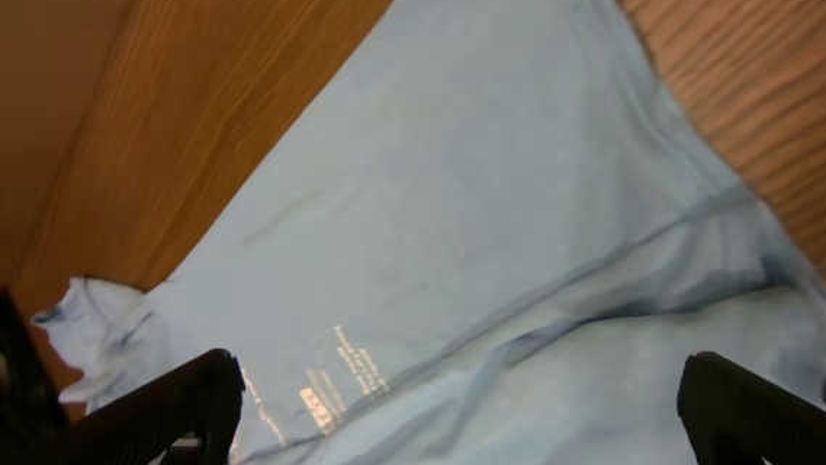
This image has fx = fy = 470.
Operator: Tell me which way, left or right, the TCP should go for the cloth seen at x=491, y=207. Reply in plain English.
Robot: The cloth seen at x=491, y=207? right.
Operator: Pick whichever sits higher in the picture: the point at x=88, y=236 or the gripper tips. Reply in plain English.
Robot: In the picture, the point at x=88, y=236 appears higher than the gripper tips.
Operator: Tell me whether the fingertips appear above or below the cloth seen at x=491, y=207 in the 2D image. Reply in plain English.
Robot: In the 2D image, the fingertips are below the cloth seen at x=491, y=207.
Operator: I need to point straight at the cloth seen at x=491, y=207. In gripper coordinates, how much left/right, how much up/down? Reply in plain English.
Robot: It's 1.6cm right and 4.1cm down in the gripper's frame.
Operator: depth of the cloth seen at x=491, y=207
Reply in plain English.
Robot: Its depth is about 26.6cm.
